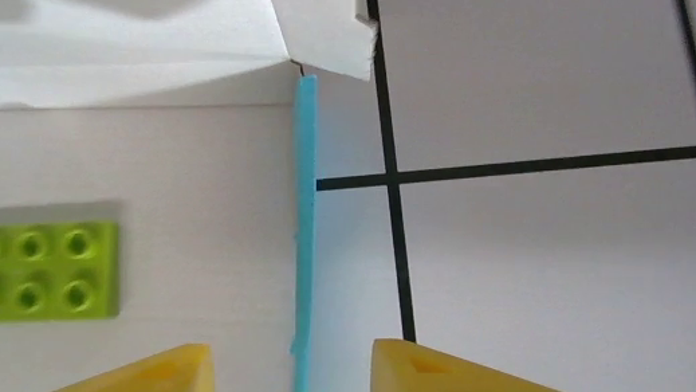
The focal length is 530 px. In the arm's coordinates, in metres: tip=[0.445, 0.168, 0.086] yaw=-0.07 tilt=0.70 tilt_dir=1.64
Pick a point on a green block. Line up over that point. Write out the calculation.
Green block: at (32, 273)
Spot straight below the gripper: (318, 339)
Offset right in the image ≈ -0.093 m
Offset up in the image ≈ 0.022 m
Image right, in the arm's axes = (cos(yaw), sin(yaw)) = (cos(-0.07), sin(-0.07)) = (0.998, -0.070)
Image up, in the arm's axes = (-sin(yaw), cos(yaw)) = (0.070, 0.998)
Move = offset right * image right + offset up * image up = -0.093 * (0.998, -0.070) + 0.022 * (0.070, 0.998) = (-0.091, 0.028) m
Target = tip + move = (0.445, 0.168) + (-0.091, 0.028) = (0.354, 0.196) m
Distance to move = sqrt((-0.091)^2 + 0.028^2) = 0.095 m
Already lined up (within 0.02 m)? 0.095 >= 0.02, so no
